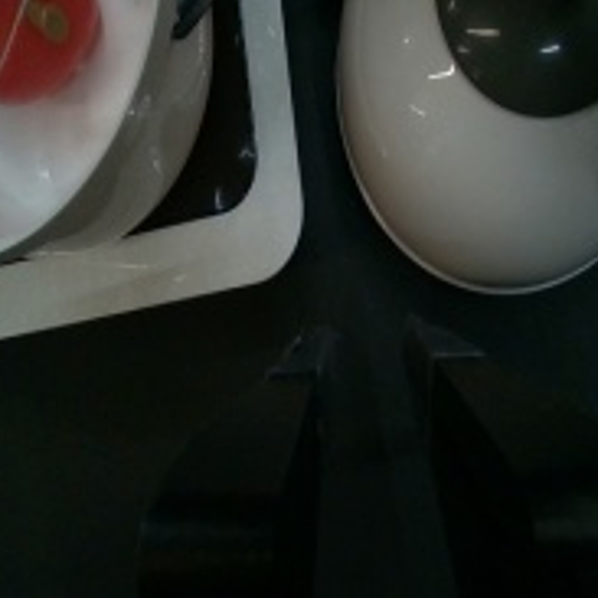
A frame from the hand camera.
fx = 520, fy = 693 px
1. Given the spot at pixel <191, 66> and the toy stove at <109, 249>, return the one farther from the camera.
The toy stove at <109, 249> is further.
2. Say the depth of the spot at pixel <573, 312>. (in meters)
Roughly 0.181 m.
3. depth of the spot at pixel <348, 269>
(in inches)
It's roughly 7.7 in from the lens.
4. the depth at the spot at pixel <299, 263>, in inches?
The depth is 7.8 in.
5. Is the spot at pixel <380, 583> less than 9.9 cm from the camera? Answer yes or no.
no
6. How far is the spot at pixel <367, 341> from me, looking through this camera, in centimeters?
Close to 19.4 cm.
